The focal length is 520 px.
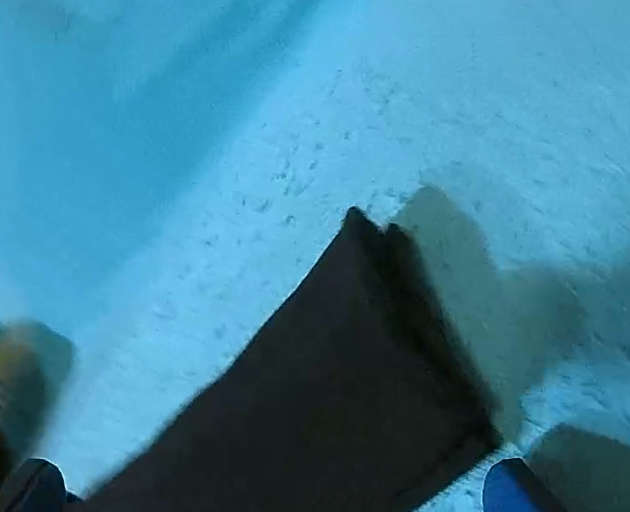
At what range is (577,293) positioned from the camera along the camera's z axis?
0.142 m

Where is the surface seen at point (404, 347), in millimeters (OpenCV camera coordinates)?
(30, 30, 168)

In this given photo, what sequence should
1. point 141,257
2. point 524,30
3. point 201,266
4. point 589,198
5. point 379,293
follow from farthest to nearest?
point 141,257, point 201,266, point 524,30, point 379,293, point 589,198

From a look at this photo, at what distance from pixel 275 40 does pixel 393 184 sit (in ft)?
1.333

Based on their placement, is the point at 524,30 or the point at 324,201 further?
the point at 324,201

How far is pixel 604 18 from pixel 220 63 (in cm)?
49.4

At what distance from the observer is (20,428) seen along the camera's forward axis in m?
0.882

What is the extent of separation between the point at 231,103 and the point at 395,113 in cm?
37.4

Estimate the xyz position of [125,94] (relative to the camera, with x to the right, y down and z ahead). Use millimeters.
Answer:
(-240, -215, 621)

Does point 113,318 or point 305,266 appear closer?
point 305,266

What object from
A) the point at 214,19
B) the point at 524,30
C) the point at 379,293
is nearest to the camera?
the point at 379,293

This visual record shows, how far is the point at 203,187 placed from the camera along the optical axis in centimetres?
59.4

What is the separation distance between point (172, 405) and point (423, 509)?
23.0cm

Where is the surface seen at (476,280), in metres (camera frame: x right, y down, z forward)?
(0.057, 0.008, 0.178)

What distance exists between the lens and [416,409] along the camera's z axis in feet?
0.510

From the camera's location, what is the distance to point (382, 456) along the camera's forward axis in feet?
0.520

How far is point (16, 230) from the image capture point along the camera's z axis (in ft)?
2.365

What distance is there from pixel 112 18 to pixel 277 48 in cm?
21.5

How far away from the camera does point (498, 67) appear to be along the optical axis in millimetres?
233

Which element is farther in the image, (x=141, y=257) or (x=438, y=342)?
(x=141, y=257)

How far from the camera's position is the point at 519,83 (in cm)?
21.4

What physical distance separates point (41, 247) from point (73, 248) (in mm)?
60

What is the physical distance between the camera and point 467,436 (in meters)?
0.140
